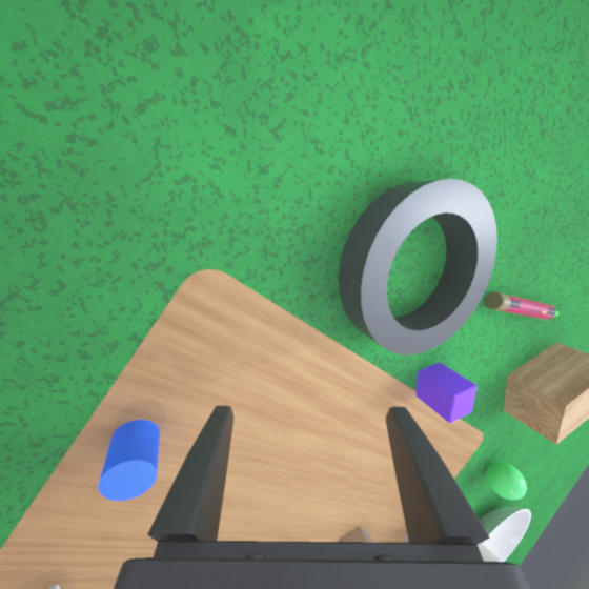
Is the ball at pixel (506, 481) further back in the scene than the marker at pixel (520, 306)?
Yes.

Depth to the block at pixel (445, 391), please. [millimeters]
I'd say 206 mm.

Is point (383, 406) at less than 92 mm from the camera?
No.

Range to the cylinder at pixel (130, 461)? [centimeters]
12.3 cm or so.

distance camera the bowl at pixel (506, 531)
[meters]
Around 0.434 m.

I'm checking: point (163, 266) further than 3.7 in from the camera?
Yes.

